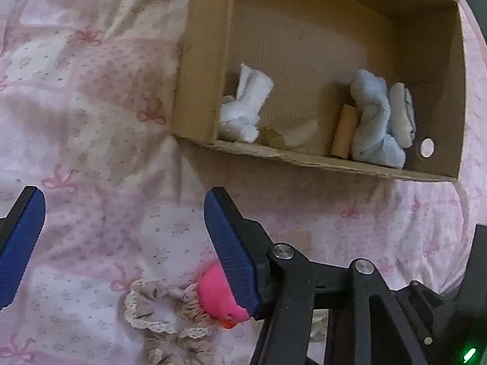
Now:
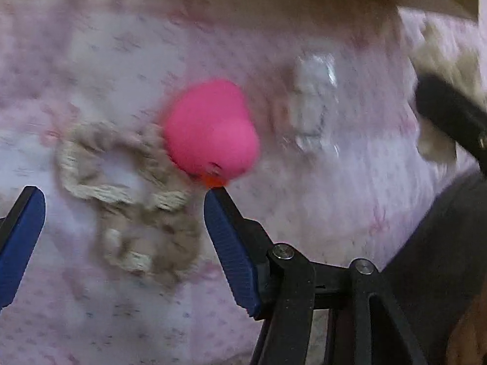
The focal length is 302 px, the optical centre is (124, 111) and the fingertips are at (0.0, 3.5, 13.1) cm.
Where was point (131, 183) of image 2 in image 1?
[172, 320]
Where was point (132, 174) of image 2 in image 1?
[173, 315]
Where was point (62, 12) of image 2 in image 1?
[138, 200]
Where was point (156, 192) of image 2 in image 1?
[188, 327]
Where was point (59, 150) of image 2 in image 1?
[125, 295]
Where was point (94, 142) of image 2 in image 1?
[152, 293]
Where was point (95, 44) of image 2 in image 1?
[158, 227]
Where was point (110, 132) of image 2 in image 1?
[163, 288]
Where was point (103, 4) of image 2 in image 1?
[168, 198]
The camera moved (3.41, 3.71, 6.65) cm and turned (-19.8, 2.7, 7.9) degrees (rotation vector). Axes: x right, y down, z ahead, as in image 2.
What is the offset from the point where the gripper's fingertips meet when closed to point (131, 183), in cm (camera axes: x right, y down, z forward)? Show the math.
Same point in image 1: (172, 320)
Lens distortion: too large to triangulate
Estimated depth ≈ 14.0 cm
Right of the camera = (x - centre x) × depth / focal length = (131 - 124) × 14.0 / 302 = 0.3 cm
Down from the camera = (y - centre y) × depth / focal length = (183 - 111) × 14.0 / 302 = 3.3 cm
From the fingertips = (right, down, depth) - fingertips = (0.3, 3.3, 14.0) - (0.0, 3.5, 13.1) = (0.3, -0.2, 0.9) cm
If I closed now, would that point be between the fingertips? maybe
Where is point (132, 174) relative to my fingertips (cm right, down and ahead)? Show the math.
Same point in image 1: (173, 315)
Lens distortion: too large to triangulate
Estimated depth ≈ 14.0 cm
Right of the camera = (x - centre x) × depth / focal length = (132 - 124) × 14.0 / 302 = 0.4 cm
Down from the camera = (y - centre y) × depth / focal length = (174 - 111) × 14.0 / 302 = 2.9 cm
From the fingertips = (right, down, depth) - fingertips = (0.4, 2.9, 14.0) - (0.0, 3.5, 13.1) = (0.4, -0.6, 0.9) cm
If I closed now, would that point be between the fingertips? maybe
